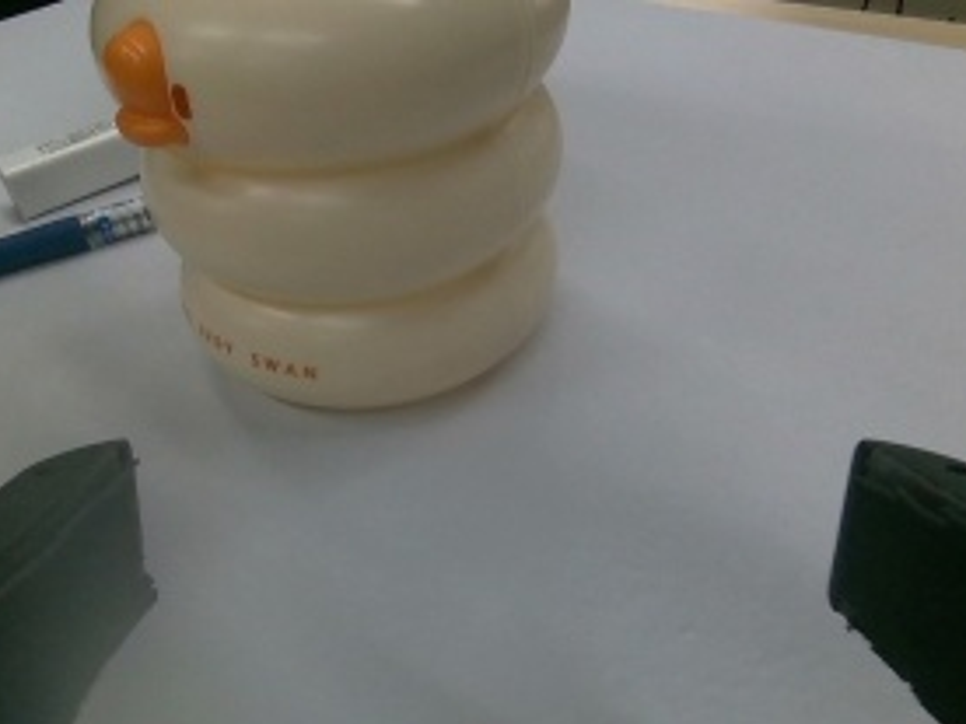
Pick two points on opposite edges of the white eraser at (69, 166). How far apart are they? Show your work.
True size ≈ 2.2 cm
Edges: (59, 138), (80, 197)
Apparent size = √((80 - 59)² + (197 - 138)²) = 63 px
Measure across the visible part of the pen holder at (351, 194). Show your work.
True size ≈ 9.0 cm
Edges: (148, 204), (547, 204)
Apparent size = 547 - 148 = 399 px
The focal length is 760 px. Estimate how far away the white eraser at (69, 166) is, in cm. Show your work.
Depth = focal length × true size / apparent size = 760 × 2.2 / 63 = 26.5 cm
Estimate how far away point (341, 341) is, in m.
0.171
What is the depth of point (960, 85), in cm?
30.0
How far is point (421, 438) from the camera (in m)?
0.186
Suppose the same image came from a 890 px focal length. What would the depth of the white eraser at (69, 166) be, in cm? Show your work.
Depth = focal length × true size / apparent size = 890 × 2.2 / 63 = 31.1 cm
